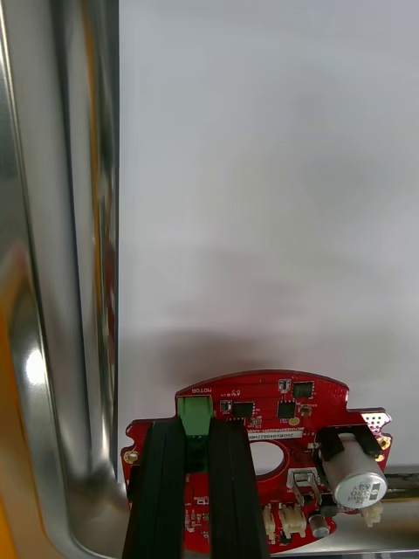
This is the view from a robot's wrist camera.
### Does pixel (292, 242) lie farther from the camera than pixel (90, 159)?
Yes

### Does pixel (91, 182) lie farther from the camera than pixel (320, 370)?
No

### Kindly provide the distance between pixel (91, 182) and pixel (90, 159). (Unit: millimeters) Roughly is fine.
About 7 mm

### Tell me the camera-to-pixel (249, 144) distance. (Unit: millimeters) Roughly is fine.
About 101 mm

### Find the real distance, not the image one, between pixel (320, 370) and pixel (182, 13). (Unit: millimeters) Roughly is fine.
About 136 mm

